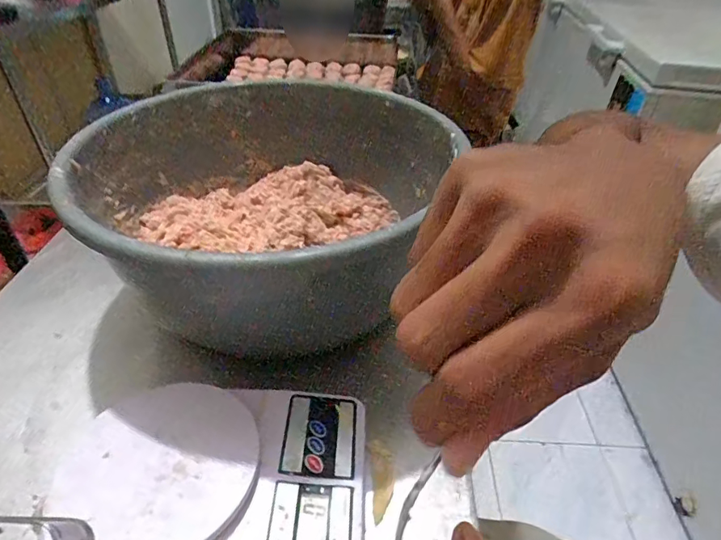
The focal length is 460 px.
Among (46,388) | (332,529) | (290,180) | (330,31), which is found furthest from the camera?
(330,31)

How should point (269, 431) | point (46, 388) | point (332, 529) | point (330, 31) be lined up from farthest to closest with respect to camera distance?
point (330, 31) → point (46, 388) → point (269, 431) → point (332, 529)

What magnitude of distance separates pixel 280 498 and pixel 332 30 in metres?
1.014

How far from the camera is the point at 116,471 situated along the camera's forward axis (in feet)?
1.051

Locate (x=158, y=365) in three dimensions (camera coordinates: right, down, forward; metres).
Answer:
(-0.172, 0.081, 0.392)

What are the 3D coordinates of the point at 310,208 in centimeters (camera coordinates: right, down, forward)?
(-5.7, -7.0, 52.9)

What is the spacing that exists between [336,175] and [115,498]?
431 millimetres

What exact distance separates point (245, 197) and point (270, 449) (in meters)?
0.308

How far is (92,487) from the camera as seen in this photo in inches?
12.25

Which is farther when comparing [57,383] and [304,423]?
[57,383]

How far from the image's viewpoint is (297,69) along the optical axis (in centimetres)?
100.3

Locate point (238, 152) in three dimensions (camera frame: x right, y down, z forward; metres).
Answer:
(-0.156, -0.149, 0.586)

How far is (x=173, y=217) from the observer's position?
468 millimetres

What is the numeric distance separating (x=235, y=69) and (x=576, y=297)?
100.8cm

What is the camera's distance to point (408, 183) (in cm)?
54.9

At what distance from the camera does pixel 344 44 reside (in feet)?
3.422

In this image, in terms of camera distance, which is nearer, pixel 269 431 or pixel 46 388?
pixel 269 431

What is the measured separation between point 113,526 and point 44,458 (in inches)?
4.63

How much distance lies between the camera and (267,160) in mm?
609

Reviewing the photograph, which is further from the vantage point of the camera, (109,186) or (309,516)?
(109,186)

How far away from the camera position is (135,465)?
32.4 centimetres

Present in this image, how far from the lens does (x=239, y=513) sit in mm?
307

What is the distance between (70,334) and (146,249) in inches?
8.93
